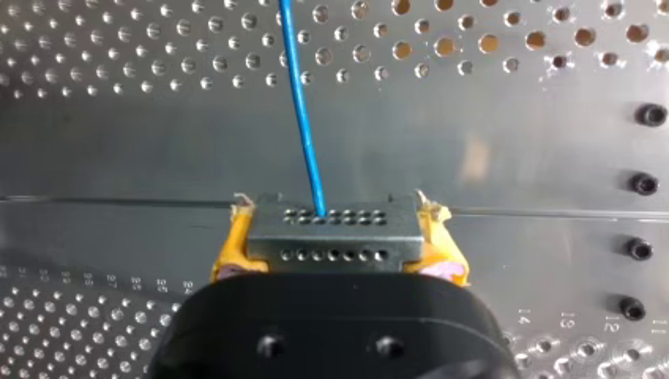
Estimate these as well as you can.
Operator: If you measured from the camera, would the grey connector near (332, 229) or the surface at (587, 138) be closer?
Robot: The grey connector near (332, 229)
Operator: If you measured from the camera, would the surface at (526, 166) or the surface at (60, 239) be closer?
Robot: The surface at (526, 166)
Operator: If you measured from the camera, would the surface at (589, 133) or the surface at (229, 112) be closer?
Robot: The surface at (589, 133)
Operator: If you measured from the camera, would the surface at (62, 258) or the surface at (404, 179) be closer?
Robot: The surface at (404, 179)
